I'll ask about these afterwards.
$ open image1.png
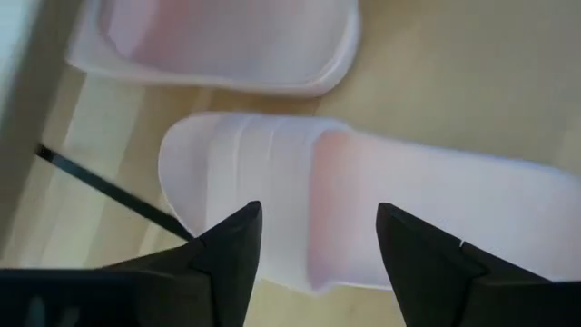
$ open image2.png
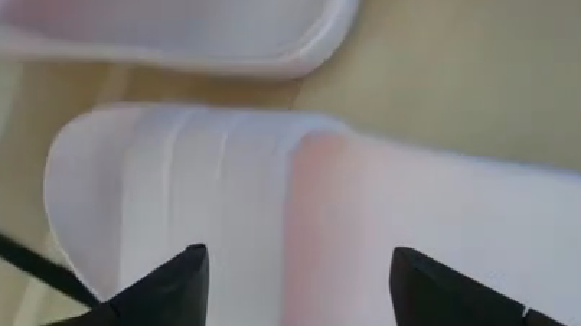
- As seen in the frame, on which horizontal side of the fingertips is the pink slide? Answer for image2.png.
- Right
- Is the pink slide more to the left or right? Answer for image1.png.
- Right
